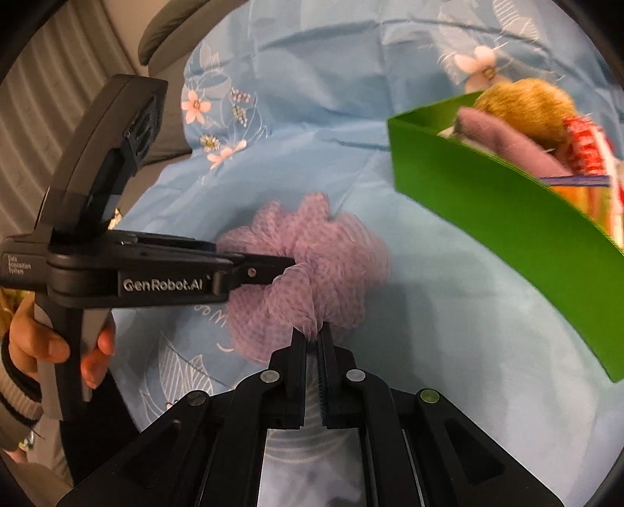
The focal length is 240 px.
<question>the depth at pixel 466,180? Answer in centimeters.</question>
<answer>It's about 12.7cm away.</answer>
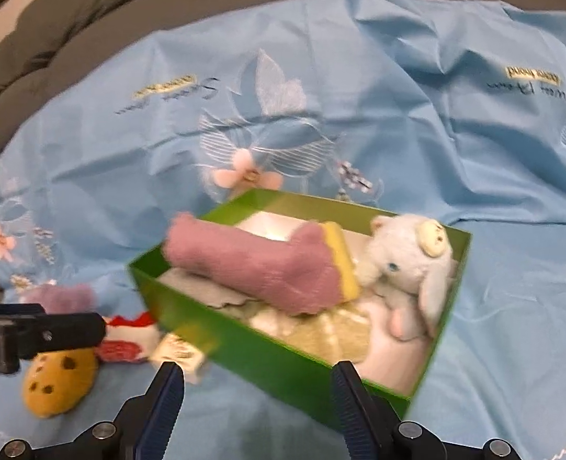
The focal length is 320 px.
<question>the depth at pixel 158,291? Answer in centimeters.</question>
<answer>It's about 25.6cm away.</answer>
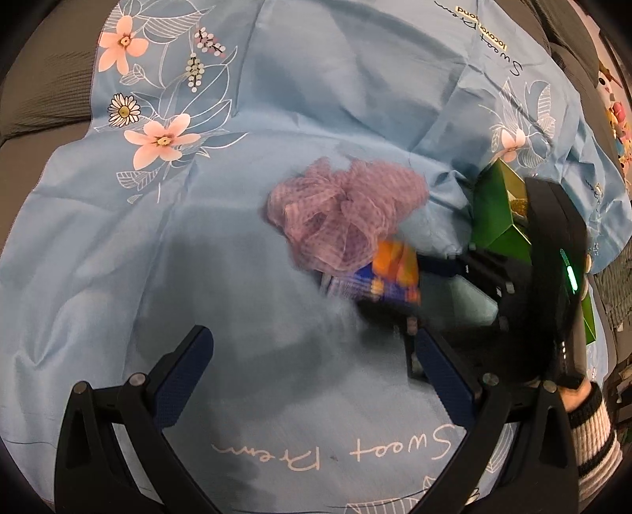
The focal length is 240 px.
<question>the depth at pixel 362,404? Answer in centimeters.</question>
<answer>It's about 13.9cm away.</answer>
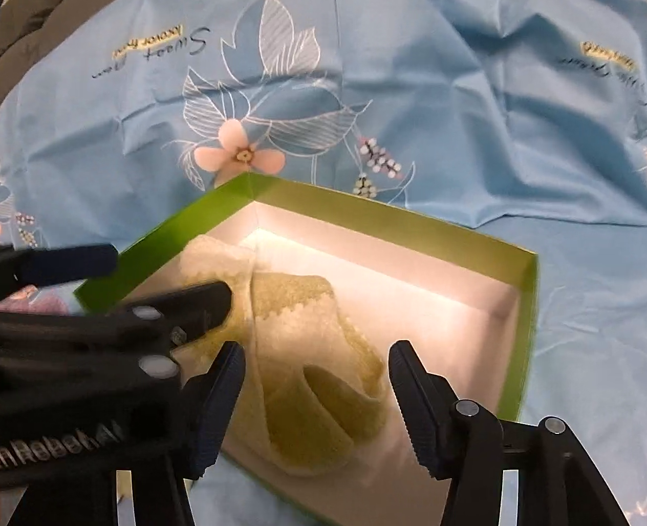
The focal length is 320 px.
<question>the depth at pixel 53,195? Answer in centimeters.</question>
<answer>It's about 32.9cm away.</answer>
